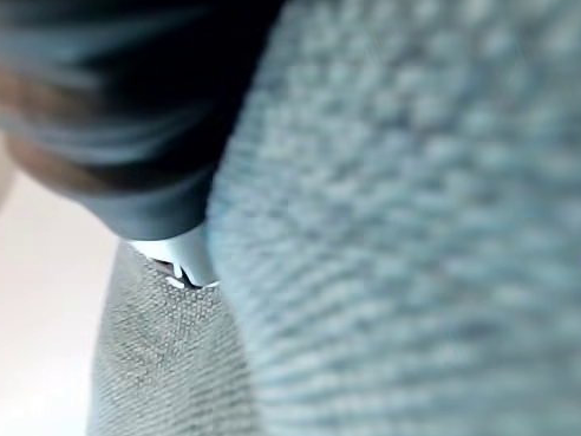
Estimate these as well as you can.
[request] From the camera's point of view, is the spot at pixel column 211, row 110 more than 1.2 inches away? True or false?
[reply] true
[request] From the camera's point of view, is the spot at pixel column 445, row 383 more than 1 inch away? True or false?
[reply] true
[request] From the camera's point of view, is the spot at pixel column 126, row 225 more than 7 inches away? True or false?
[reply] false
